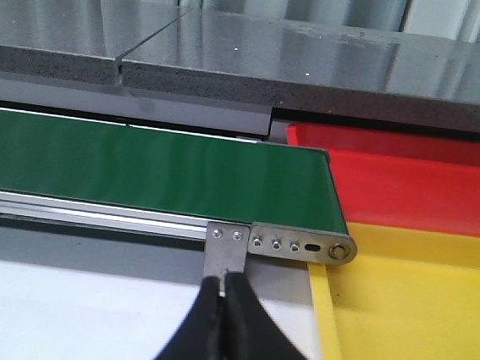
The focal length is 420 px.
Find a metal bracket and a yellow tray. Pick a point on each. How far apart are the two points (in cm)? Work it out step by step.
Metal bracket: pixel (227, 239), depth ≈ 32.3 cm
Yellow tray: pixel (405, 311), depth ≈ 34.5 cm
Difference in the image plane ≈ 15.9 cm
Depth difference = 34.5 − 32.3 = 2.2 cm
Straight-line distance = √(difference in the image plane² + depth difference²) = √(15.9² + 2.2²) = 16.1 cm
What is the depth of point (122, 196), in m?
0.332
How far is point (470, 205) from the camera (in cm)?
51.0
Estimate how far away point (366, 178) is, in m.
0.549
